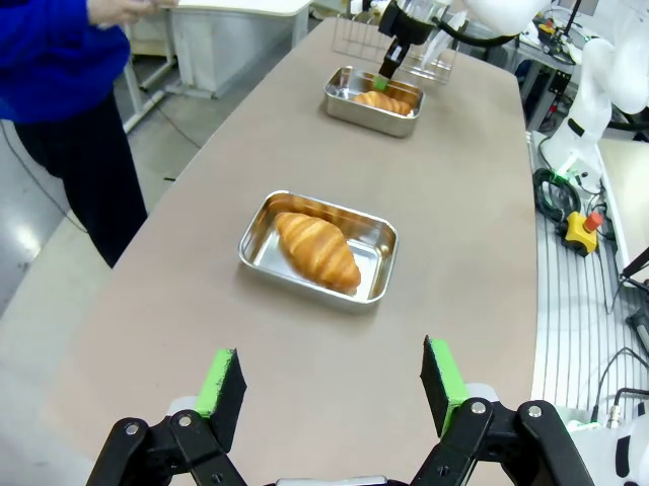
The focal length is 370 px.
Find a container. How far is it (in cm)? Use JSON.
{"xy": [372, 240], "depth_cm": 51.2}
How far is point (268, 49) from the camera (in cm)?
246.8
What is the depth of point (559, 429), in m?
0.080
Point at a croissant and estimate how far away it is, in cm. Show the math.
Position in the image: (316, 247)
Endpoints: (296, 213), (342, 290)
Apparent size = √((342 − 296)² + (290 − 213)²) = 90 px
Physical size ≈ 12.1 cm
Depth = focal length × physical size / apparent size = 370 × 12.1 / 90 = 49.7 cm
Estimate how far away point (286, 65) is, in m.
0.783
